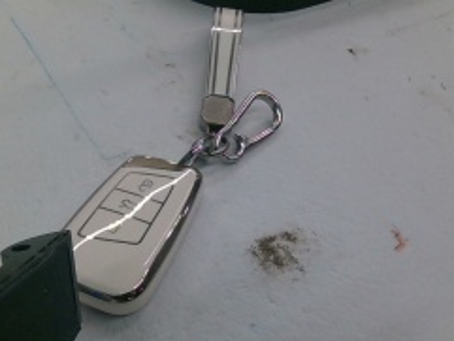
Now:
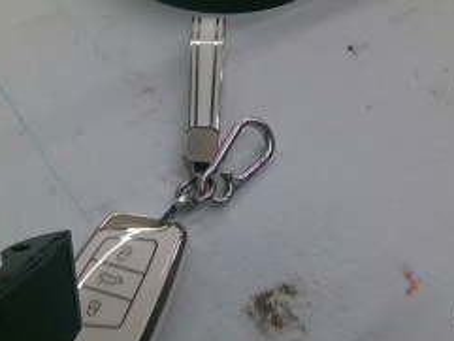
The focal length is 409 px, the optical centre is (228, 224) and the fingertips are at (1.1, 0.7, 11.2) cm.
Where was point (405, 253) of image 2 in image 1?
[395, 217]
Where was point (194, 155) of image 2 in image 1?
[211, 118]
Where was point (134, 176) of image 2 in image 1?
[153, 131]
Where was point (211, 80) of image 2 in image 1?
[229, 59]
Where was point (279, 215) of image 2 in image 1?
[284, 176]
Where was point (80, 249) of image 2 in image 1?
[102, 182]
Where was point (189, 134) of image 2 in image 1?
[206, 100]
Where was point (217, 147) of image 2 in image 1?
[231, 113]
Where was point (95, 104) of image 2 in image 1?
[120, 71]
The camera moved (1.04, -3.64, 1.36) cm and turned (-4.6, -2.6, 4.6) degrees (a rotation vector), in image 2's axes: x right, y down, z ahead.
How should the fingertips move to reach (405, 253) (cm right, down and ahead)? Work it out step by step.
Same point in image 1: (395, 217)
Lens distortion: small
With the camera's turn undone = (395, 217) rotated by (4.6, 2.6, -4.6) degrees = (416, 169)
Parallax in y = 169 - 253 = -84 px
Pixels from centre = 169 - 224 = -55 px
Depth = (focal length × move down - pixels from centre × move ahead) / parallax = (409 × (-3.64) - (-55) × 1.36) / (-84) = (-1488.76 - (-74.8)) / (-84) = -1413.96 / (-84) = 16.8 cm
Right of the camera = (x - centre x) × depth / focal length = (405 - 228) × 16.8 / 409 = 7.3 cm
Down from the camera = (y - centre y) × depth / focal length = (253 - 224) × 16.8 / 409 = 1.2 cm
From the fingertips = (right, down, depth) - fingertips = (7.3, 1.2, 16.8) - (1.1, 0.7, 11.2) = (6.2, 0.5, 5.6) cm
Between the fingers? no
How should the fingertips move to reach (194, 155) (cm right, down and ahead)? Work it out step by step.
Same point in image 1: (211, 118)
Lens distortion: small
With the camera's turn undone = (211, 118) rotated by (4.6, 2.6, -4.6) degrees = (219, 83)
Parallax in y = 83 - 155 = -72 px
Pixels from centre = 83 - 224 = -141 px
Depth = (focal length × move down - pixels from centre × move ahead) / parallax = (409 × (-3.64) - (-141) × 1.36) / (-72) = (-1488.76 - (-191.76)) / (-72) = -1297 / (-72) = 18.0 cm
Right of the camera = (x - centre x) × depth / focal length = (194 - 228) × 18.0 / 409 = -1.5 cm
Down from the camera = (y - centre y) × depth / focal length = (155 - 224) × 18.0 / 409 = -3.0 cm
From the fingertips = (right, down, depth) - fingertips = (-1.5, -3.0, 18.0) - (1.1, 0.7, 11.2) = (-2.6, -3.7, 6.8) cm
Between the fingers? no
